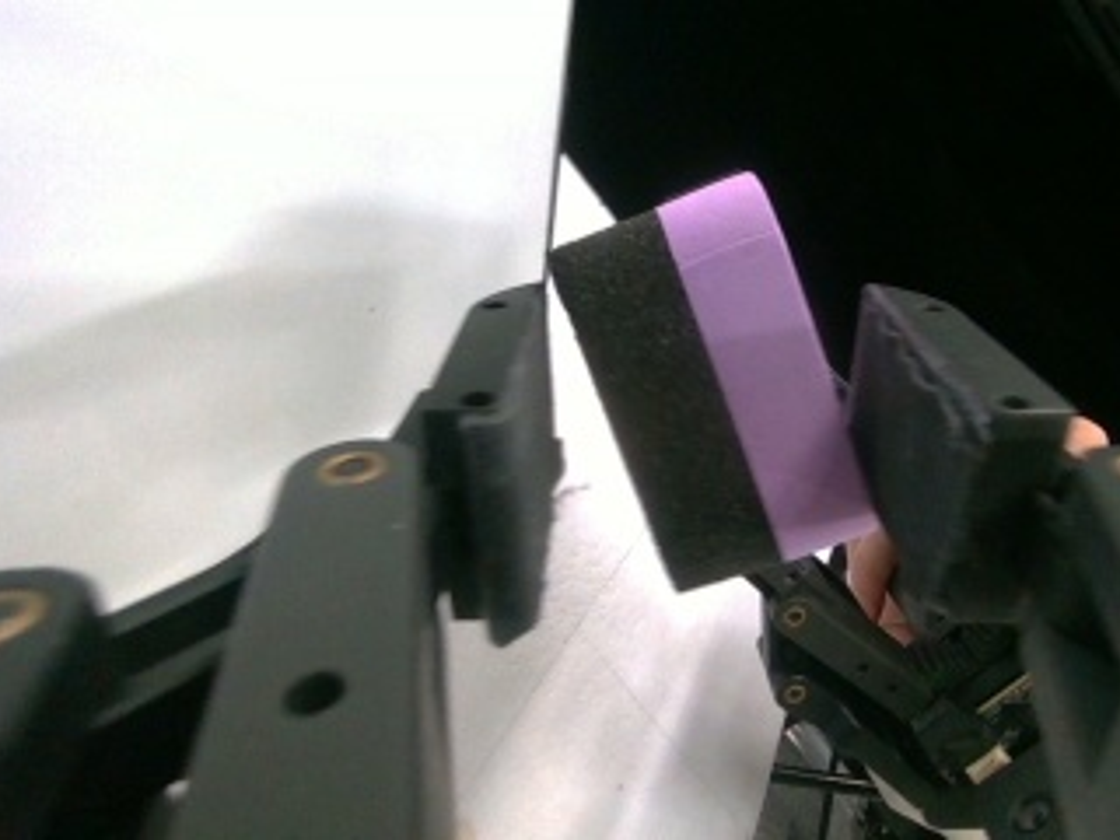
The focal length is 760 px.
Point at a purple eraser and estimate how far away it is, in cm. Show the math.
Location: (775, 369)
Edges: (722, 382), (821, 347)
Apparent size = √((821 − 722)² + (382 − 347)²) = 105 px
True size ≈ 1.7 cm
Distance = focal length × true size / apparent size = 760 × 1.7 / 105 = 12.3 cm
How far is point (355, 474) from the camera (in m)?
0.078
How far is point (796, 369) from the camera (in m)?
0.126
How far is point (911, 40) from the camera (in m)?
0.510
